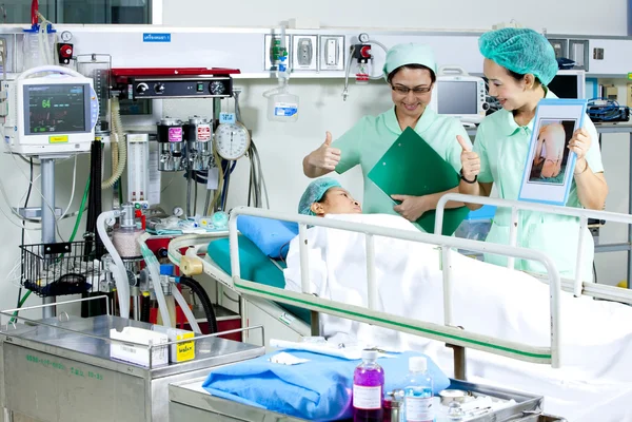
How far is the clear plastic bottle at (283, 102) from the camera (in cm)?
693.0
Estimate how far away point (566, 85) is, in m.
7.67
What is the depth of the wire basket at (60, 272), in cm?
552.8
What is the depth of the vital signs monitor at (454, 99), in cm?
721.3
